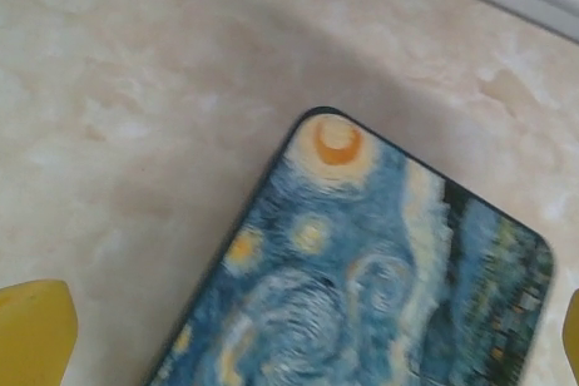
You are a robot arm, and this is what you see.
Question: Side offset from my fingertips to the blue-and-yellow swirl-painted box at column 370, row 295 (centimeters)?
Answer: Right 1.9 centimetres

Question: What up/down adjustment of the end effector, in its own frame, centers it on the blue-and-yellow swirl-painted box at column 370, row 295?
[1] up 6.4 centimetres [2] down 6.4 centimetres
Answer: [2]

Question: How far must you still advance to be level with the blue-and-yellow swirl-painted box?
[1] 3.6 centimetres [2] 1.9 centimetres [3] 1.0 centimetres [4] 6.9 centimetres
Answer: [4]

